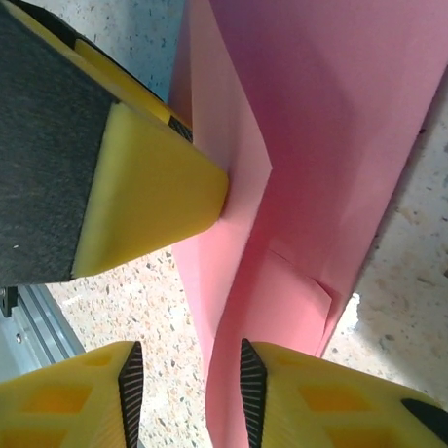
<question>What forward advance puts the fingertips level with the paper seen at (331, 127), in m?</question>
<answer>~0.031 m.</answer>
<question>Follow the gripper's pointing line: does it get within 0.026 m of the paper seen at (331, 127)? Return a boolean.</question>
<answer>False</answer>
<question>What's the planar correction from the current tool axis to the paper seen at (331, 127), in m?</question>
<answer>Right by 0.036 m / up by 0.050 m.</answer>
